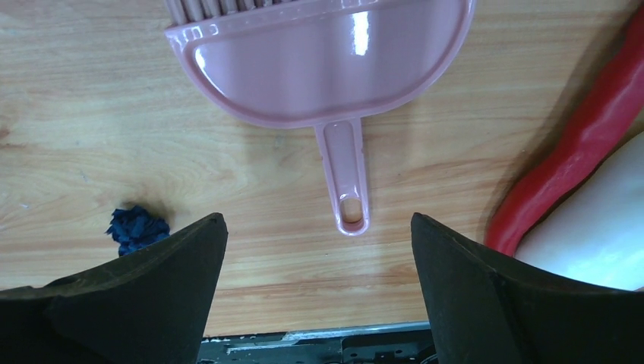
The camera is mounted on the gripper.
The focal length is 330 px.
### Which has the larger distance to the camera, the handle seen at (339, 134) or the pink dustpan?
Looks like the handle.

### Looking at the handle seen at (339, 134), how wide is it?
0.9 inches, roughly.

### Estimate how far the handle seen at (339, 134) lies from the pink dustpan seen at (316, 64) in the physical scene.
I get 1.5 inches.

